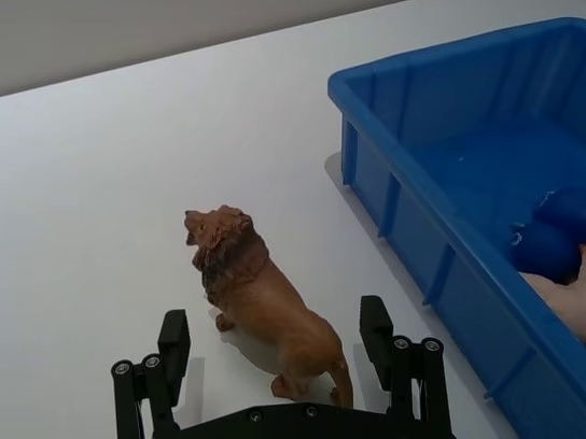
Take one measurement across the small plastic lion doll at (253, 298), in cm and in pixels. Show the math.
True size ≈ 7.9 cm
Edges: (188, 211), (313, 379)
Size in the image = √((313 - 188)² + (379 - 211)²) = 209 px
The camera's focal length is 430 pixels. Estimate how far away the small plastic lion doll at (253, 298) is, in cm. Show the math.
Distance = focal length · true size / size in the image = 430 · 7.9 / 209 = 16.3 cm
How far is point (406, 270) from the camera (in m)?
0.233
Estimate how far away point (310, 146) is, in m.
0.308
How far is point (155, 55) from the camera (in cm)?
42.9
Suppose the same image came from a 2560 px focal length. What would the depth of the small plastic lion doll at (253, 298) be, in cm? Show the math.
Distance = focal length · true size / size in the image = 2560 · 7.9 / 209 = 96.8 cm
